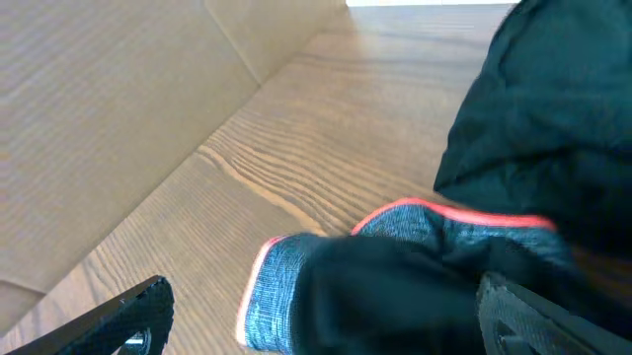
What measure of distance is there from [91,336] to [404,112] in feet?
1.023

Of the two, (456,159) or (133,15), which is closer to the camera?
(456,159)

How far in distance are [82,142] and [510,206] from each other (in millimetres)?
425

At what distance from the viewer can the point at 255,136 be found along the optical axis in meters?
0.408

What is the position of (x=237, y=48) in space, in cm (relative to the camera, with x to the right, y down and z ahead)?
(-11.1, -17.8, 43.9)

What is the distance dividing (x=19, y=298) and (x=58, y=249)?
6.6cm

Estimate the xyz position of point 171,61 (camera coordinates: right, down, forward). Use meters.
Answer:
(-0.180, -0.143, 0.390)

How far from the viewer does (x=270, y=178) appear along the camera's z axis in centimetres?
34.6

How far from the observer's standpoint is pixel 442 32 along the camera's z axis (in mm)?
389

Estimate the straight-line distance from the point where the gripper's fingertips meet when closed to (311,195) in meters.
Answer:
0.212

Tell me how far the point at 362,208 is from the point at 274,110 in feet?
0.703

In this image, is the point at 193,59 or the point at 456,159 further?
the point at 193,59

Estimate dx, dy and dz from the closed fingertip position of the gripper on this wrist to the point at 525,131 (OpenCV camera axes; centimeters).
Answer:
(11.6, -5.9, 8.1)

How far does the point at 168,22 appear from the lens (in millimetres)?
374

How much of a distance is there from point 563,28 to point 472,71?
11.6 centimetres

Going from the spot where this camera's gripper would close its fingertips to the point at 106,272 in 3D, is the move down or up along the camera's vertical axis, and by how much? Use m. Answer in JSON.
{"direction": "down", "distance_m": 0.073}

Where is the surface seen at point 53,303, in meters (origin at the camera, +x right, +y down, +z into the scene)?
(-0.300, 0.142, 0.359)

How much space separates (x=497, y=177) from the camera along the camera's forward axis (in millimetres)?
209

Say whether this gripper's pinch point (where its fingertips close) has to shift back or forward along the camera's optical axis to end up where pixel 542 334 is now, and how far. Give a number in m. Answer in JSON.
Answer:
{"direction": "back", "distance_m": 0.026}

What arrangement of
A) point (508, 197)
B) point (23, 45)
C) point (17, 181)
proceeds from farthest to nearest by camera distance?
1. point (17, 181)
2. point (23, 45)
3. point (508, 197)

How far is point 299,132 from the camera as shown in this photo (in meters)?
0.376

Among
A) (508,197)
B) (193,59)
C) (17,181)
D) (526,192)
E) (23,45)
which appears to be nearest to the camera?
(526,192)

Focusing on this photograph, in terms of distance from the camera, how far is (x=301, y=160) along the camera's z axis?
344 mm

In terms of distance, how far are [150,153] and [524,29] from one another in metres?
0.415

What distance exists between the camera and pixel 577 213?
172 mm

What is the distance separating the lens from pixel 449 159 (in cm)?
22.9

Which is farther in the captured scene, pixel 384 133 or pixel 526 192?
pixel 384 133
